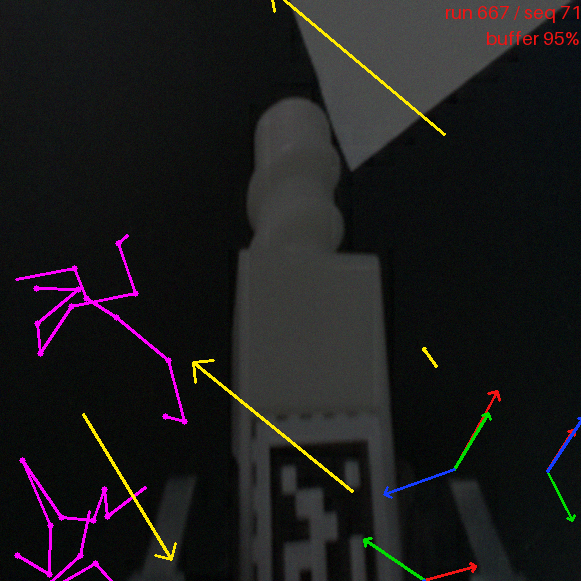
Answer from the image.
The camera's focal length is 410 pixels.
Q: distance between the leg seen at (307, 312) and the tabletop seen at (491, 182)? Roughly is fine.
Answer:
9 centimeters
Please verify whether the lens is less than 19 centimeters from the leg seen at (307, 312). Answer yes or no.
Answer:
yes
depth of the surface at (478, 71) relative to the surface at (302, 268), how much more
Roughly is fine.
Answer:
6 centimeters
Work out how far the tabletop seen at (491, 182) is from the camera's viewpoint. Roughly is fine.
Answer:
14 centimeters
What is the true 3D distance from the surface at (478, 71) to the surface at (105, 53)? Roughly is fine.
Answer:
12 centimeters
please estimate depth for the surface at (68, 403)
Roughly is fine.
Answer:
10 centimeters
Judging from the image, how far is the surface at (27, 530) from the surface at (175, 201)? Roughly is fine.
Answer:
5 centimeters
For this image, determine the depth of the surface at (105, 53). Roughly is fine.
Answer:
12 centimeters
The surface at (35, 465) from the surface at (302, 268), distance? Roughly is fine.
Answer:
7 centimeters
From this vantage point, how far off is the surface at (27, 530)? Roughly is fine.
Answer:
9 centimeters
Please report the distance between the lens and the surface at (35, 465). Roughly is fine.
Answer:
9 centimeters
